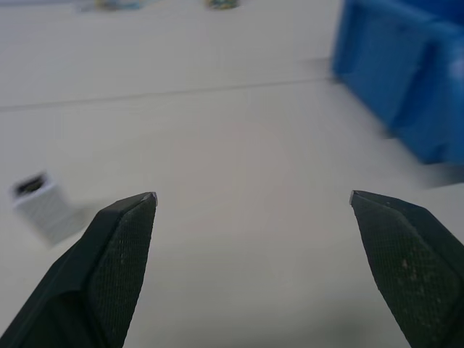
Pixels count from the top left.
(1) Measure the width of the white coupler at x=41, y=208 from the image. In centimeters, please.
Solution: 2.1
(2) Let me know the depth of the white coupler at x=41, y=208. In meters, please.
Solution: 0.142
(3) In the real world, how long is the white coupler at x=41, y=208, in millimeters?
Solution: 39
